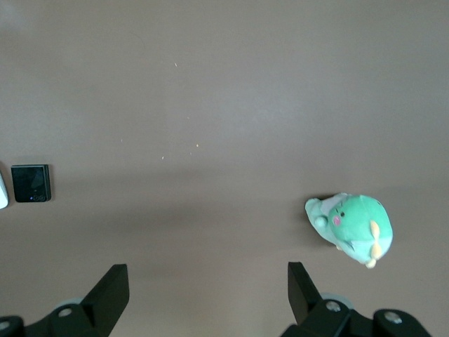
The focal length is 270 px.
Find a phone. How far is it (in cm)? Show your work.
Location: (31, 183)
Endpoints: (30, 165), (32, 202)
Size in pixels = √((32 - 30)² + (202 - 165)²) = 37 px
True size ≈ 8.3 cm
Distance from the camera = focal length × true size / size in pixels = 270 × 8.3 / 37 = 60.6 cm
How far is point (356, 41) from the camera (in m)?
0.58
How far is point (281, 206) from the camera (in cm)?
62.6
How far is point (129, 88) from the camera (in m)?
0.58
